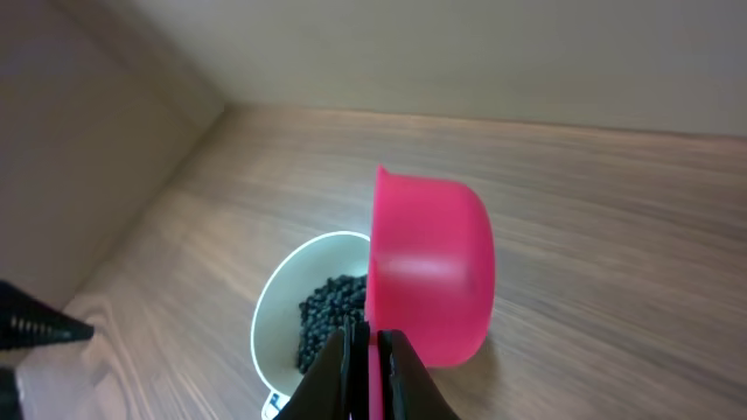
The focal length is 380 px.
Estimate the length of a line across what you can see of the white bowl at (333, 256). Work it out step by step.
Real size: about 16.1 cm
Edges: (259, 372), (345, 231)
Apparent size = sqrt((345 - 259)^2 + (372 - 231)^2) = 165 px
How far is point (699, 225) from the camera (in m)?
0.337
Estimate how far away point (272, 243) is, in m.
0.619
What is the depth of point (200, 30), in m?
0.767
